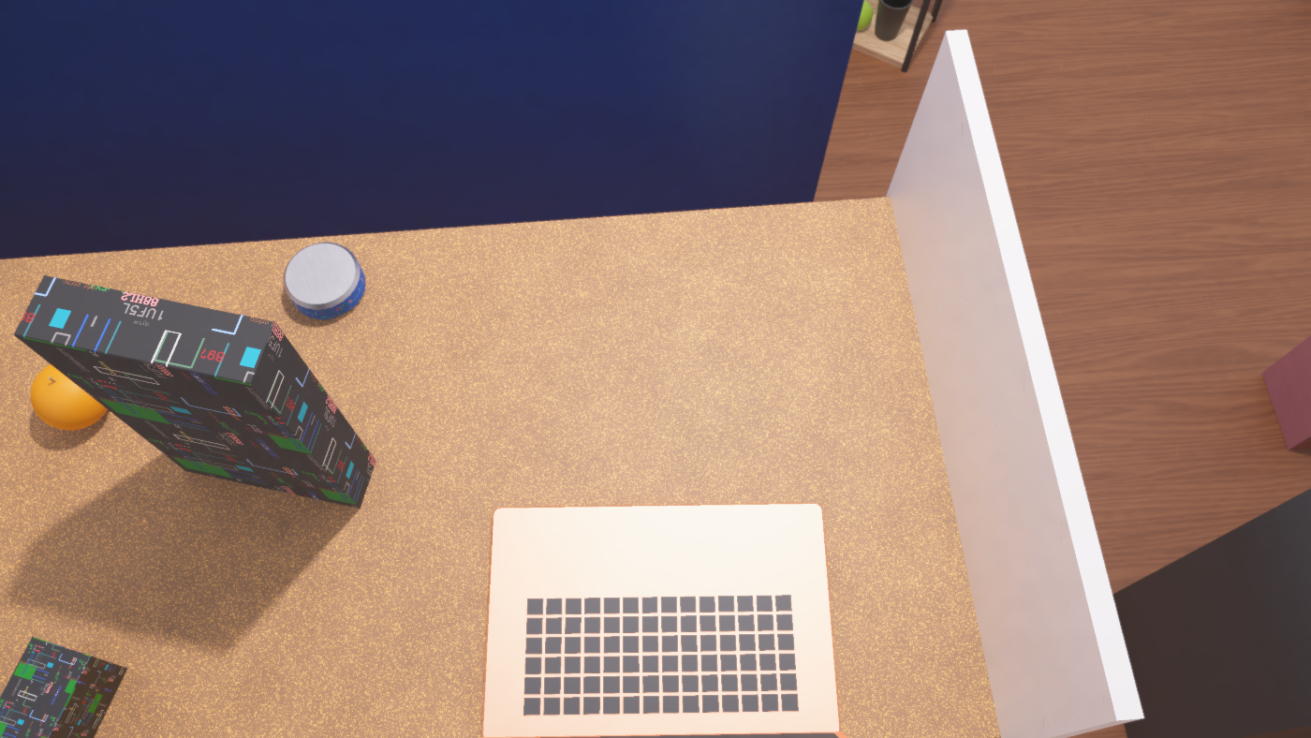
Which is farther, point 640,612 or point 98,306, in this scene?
point 640,612

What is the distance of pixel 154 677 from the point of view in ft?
3.415

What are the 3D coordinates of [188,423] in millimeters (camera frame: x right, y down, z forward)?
(-416, 49, 949)

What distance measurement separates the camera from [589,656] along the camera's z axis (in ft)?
3.408

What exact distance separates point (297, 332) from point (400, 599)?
13.05 inches

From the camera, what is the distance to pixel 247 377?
0.807 metres

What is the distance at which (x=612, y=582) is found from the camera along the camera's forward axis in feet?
3.504

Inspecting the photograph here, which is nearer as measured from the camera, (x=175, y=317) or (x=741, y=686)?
(x=175, y=317)

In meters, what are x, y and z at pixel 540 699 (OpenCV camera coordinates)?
(-0.110, 0.317, 1.022)

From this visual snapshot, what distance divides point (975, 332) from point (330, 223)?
3.802 ft

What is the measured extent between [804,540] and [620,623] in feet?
0.672

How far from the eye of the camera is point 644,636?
1046 millimetres

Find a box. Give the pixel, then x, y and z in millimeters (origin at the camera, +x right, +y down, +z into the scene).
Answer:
(201, 388), at (-359, 15, 843)

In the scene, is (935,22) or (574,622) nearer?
(574,622)

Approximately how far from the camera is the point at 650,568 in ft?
3.524

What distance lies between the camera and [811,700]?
1.023 m

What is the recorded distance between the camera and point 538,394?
1.163 metres

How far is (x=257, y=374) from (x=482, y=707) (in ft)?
1.352
